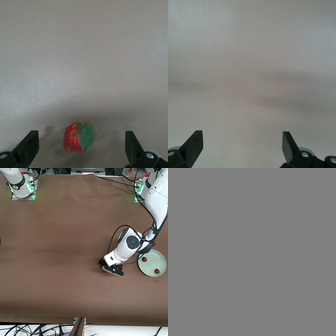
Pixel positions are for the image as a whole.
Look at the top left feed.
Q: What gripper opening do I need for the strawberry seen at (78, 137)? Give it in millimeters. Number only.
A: 33
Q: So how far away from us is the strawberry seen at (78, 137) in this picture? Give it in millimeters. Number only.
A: 156
